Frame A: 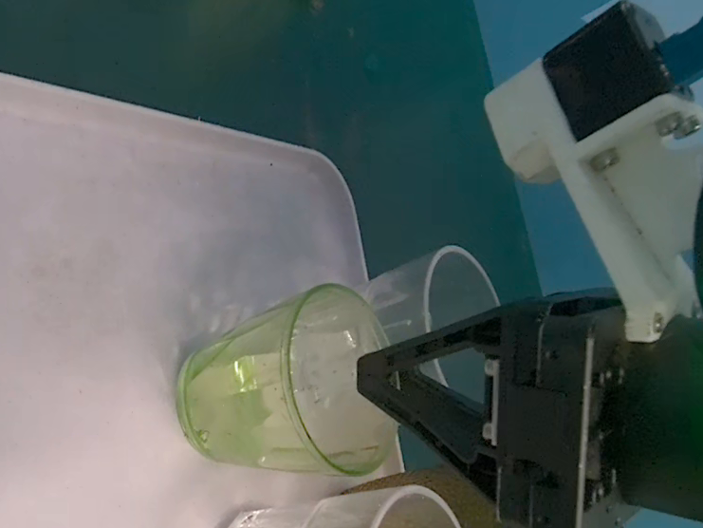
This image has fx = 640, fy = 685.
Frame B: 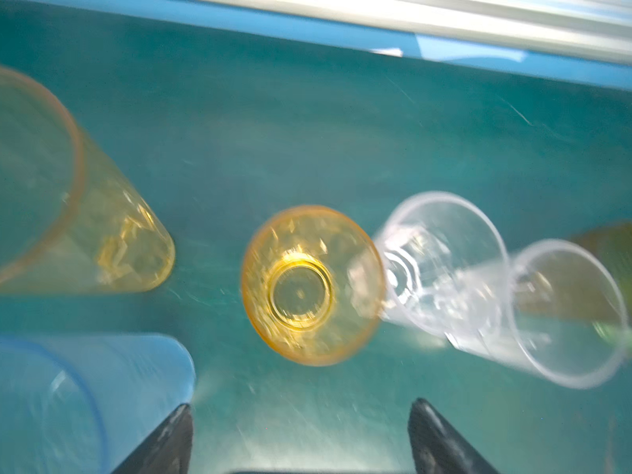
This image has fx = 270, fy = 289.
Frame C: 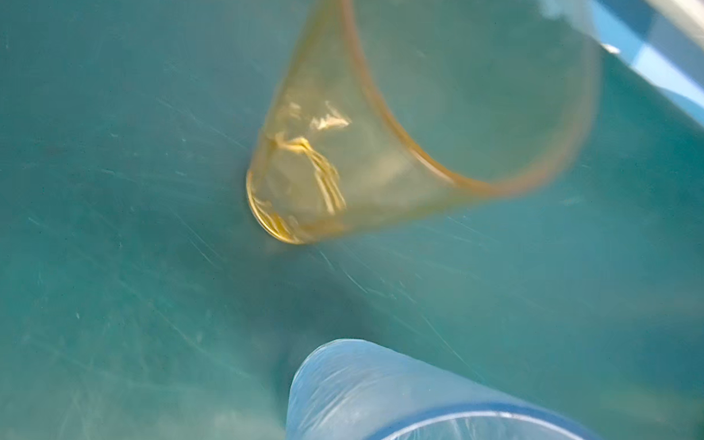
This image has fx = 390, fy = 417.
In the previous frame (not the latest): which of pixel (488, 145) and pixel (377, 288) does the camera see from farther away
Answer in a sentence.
Seen from the camera, of pixel (488, 145) and pixel (377, 288) the further one is pixel (488, 145).
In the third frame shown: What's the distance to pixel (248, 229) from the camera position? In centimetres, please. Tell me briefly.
Measured from the camera, pixel (248, 229) is 21.5 centimeters away.
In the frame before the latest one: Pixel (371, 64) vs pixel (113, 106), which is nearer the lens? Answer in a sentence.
Out of pixel (371, 64) and pixel (113, 106), closest to the camera is pixel (113, 106).
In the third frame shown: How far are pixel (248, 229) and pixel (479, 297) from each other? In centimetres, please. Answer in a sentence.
Pixel (479, 297) lies at a distance from pixel (248, 229) of about 17.1 centimeters.
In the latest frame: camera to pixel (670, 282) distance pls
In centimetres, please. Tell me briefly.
The camera sees pixel (670, 282) at a depth of 39.9 centimeters.
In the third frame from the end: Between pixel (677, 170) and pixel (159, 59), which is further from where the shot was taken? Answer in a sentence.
As for pixel (159, 59) and pixel (677, 170), the farther away is pixel (159, 59).
